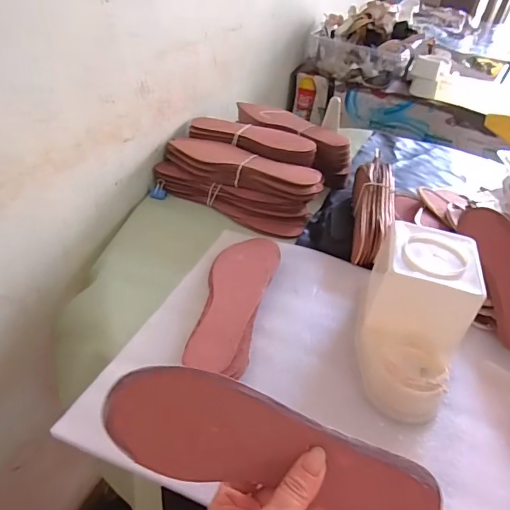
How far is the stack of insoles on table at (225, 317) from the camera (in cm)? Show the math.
Edges: (255, 237), (214, 373)
Real size ≈ 17.2 cm
Size in pixels = √((255 - 214)² + (373 - 237)²) = 142 px
Focal length ≈ 430 px
Distance = focal length × real size / size in pixels = 430 × 17.2 / 142 = 52.1 cm
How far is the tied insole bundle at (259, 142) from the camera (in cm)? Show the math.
Edges: (190, 122), (316, 154)
Real size ≈ 23.0 cm
Size in pixels = √((316 - 190)² + (154 - 122)²) = 130 px
Distance = focal length × real size / size in pixels = 430 × 23.0 / 130 = 76.1 cm
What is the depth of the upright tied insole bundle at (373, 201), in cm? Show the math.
Edges: (376, 151), (373, 263)
Real size ≈ 17.5 cm
Size in pixels = √((376 - 373)² + (263 - 151)²) = 112 px
Distance = focal length × real size / size in pixels = 430 × 17.5 / 112 = 67.2 cm
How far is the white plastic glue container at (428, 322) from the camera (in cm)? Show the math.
Edges: (450, 232), (384, 414)
Real size ≈ 20.8 cm
Size in pixels = √((450 - 384)² + (414 - 232)²) = 194 px
Distance = focal length × real size / size in pixels = 430 × 20.8 / 194 = 46.1 cm
